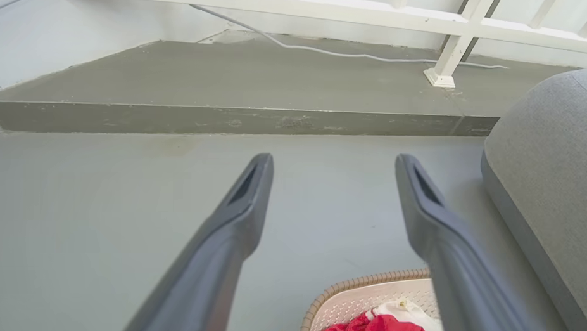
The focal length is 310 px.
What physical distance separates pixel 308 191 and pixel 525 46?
954mm

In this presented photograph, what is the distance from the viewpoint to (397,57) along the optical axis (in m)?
0.888

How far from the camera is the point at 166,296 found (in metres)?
0.066

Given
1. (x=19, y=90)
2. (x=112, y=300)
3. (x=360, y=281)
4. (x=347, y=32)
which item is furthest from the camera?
(x=347, y=32)

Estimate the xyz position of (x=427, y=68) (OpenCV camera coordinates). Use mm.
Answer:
(396, -289, 867)

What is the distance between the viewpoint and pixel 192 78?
2.261 ft

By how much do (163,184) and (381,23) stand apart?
0.561m

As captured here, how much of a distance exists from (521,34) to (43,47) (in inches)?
42.04

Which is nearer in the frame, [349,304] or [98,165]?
[349,304]

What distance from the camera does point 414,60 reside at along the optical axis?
87.8 cm

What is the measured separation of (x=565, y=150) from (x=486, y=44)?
0.674 meters

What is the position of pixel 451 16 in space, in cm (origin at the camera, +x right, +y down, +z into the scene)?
(37.5, -35.5, 67.7)

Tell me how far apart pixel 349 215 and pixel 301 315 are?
0.202 m

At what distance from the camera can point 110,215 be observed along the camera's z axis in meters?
0.547

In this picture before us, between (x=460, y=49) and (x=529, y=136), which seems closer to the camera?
(x=529, y=136)

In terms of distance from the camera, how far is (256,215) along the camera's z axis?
0.301 feet

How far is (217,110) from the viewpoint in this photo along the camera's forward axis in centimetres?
64.5

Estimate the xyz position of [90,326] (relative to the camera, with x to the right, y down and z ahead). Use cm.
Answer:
(-27.3, 21.6, 44.2)

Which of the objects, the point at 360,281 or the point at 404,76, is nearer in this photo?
the point at 360,281

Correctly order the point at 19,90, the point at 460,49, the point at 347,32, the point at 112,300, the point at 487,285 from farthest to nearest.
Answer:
1. the point at 347,32
2. the point at 460,49
3. the point at 19,90
4. the point at 112,300
5. the point at 487,285

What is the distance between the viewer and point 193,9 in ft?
2.502

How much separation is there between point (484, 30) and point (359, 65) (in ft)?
1.057

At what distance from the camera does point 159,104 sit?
0.622 m
